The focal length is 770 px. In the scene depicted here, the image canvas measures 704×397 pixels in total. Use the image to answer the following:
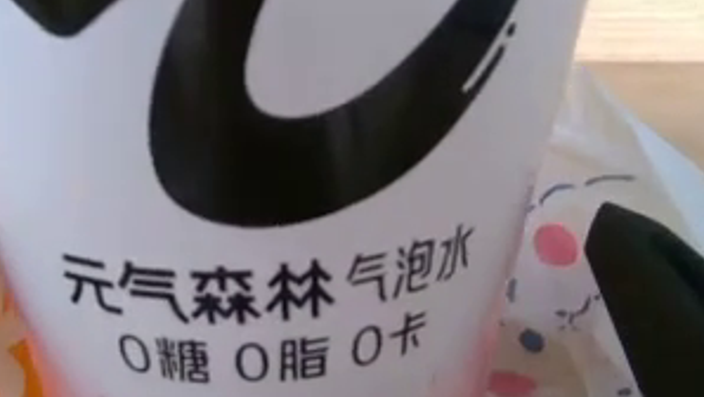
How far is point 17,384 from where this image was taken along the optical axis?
13.1 centimetres

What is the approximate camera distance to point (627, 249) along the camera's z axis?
11.8 centimetres

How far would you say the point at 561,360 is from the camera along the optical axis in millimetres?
196

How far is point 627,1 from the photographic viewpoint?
0.428 meters
